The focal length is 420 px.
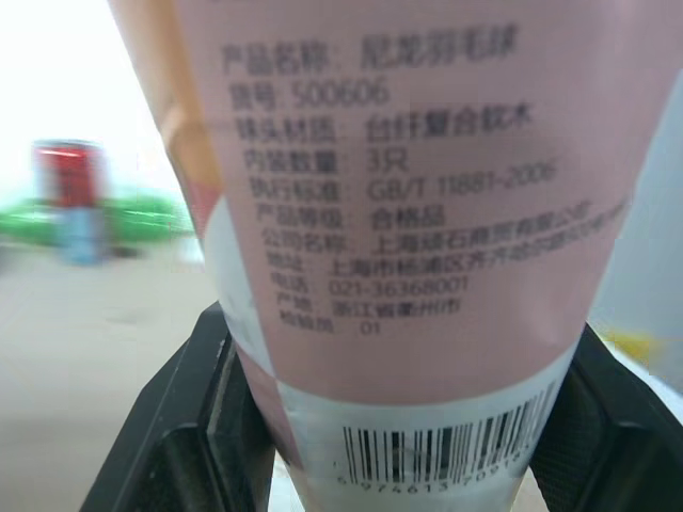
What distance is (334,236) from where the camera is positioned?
0.156 ft

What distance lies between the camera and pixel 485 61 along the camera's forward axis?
0.038 metres

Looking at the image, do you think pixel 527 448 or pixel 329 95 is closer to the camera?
pixel 329 95

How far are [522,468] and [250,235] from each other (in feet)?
0.179

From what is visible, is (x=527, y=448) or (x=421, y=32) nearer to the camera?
(x=421, y=32)

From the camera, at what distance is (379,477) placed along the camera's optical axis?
5.7cm

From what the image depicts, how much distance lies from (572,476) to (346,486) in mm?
33

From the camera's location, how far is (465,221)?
4.6cm

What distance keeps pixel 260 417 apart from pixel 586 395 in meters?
0.048

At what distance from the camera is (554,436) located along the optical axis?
0.213 ft

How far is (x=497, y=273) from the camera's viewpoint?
0.164ft

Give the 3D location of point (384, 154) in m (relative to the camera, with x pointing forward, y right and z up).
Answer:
(0.042, 0.004, 0.011)

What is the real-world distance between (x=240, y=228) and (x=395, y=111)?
24 millimetres

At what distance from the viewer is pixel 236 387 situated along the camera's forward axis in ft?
0.200

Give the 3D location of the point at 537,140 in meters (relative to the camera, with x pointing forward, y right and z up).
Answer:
(0.042, 0.020, 0.012)

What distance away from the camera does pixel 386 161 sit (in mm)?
42

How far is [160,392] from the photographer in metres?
0.060

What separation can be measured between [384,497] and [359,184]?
4.4 cm

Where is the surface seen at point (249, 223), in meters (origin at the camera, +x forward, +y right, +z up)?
(0.050, -0.011, 0.004)

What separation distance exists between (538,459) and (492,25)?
66 mm
